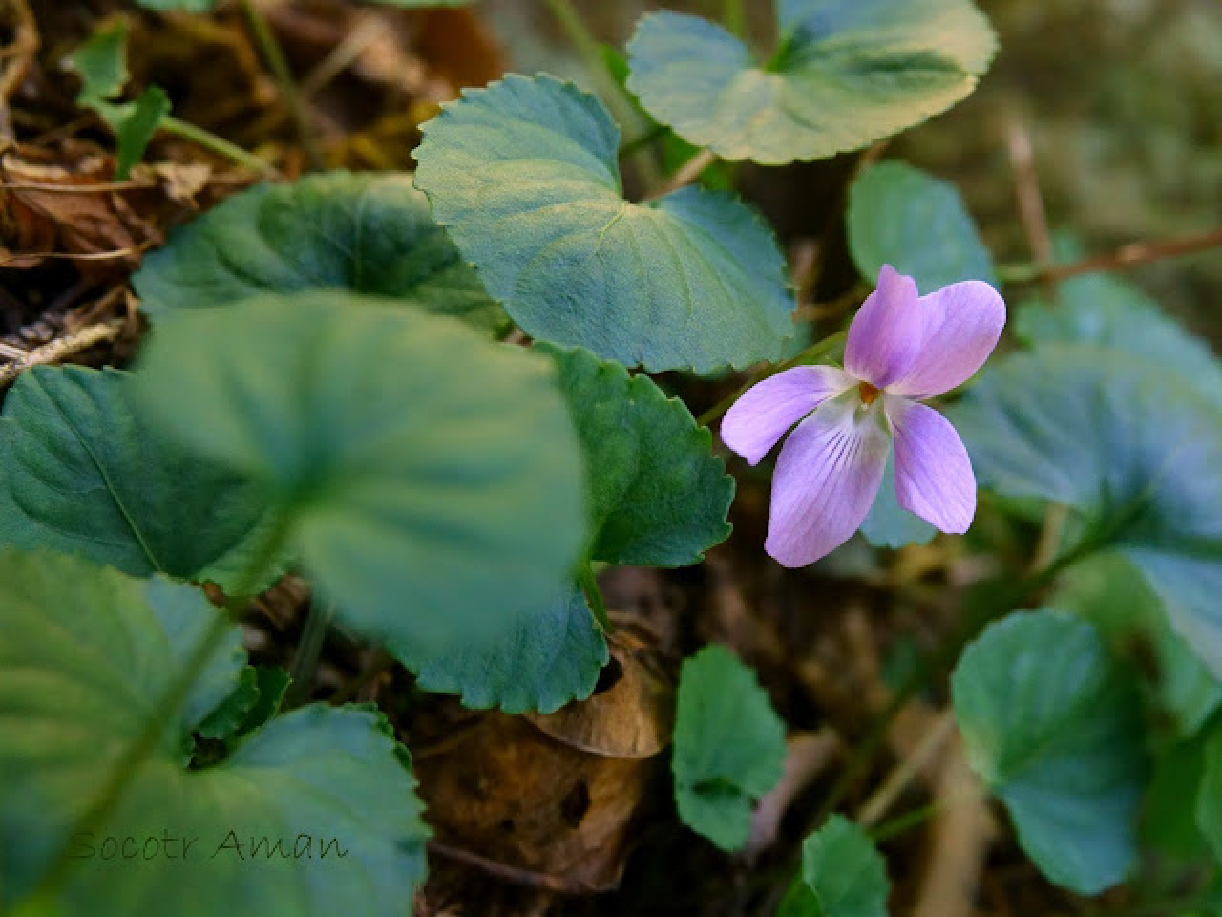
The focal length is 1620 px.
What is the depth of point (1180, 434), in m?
0.138
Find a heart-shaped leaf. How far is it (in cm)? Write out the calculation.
Position in the image: (384, 453)
Endpoints: (163, 319), (568, 572)
Size in the image = sqrt((568 - 163)^2 + (572 - 319)^2) = 478 px
Physical size: about 2.2 cm
Distance = focal length * physical size / size in the image = 1620 * 2.2 / 478 = 7.5 cm
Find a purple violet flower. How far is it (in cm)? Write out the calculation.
Position in the image: (871, 417)
Endpoints: (764, 547), (986, 283)
Size in the image = sqrt((986 - 764)^2 + (547 - 283)^2) = 345 px
Physical size: about 2.2 cm
Distance = focal length * physical size / size in the image = 1620 * 2.2 / 345 = 10.3 cm
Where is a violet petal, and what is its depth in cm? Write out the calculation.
Position in the image: (825, 480)
Endpoints: (785, 564), (881, 400)
Size in the image = sqrt((881 - 785)^2 + (564 - 400)^2) = 190 px
Physical size: about 1.2 cm
Distance = focal length * physical size / size in the image = 1620 * 1.2 / 190 = 10.2 cm
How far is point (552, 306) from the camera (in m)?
0.104
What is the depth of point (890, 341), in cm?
10.0
